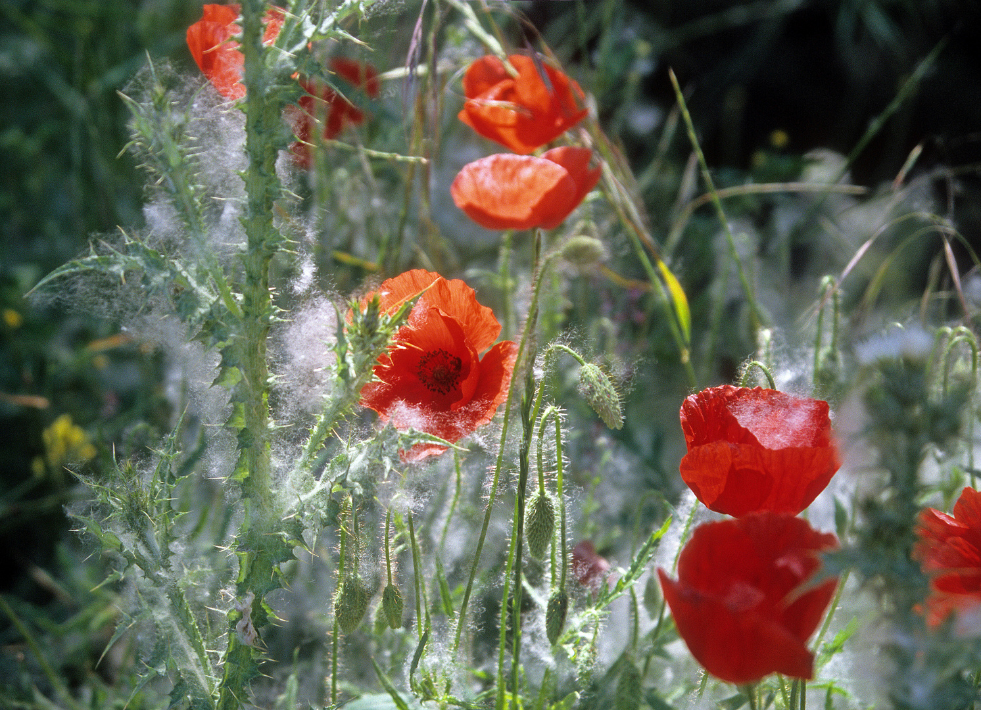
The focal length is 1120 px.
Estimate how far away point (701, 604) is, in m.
0.278
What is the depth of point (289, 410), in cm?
37.5
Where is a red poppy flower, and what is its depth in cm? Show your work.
Position in the image: (440, 361)
Edge pixels: (438, 275), (442, 451)
Span in the image = sqrt((442 - 438)**2 + (451 - 275)**2) = 176 px
Actual span ~ 5.8 cm
Depth = focal length * actual span / span in the image = 1120 * 5.8 / 176 = 36.9 cm
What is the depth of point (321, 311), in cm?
37.6
